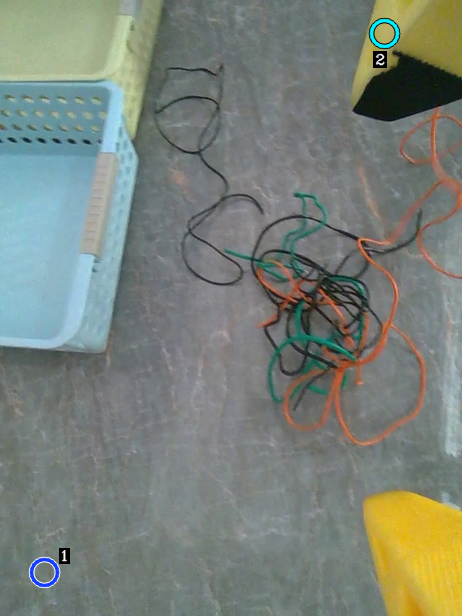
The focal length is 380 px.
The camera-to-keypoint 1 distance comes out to 28.2 cm.
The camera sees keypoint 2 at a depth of 7.2 cm.
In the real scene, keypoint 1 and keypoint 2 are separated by 36.8 cm, point to point.
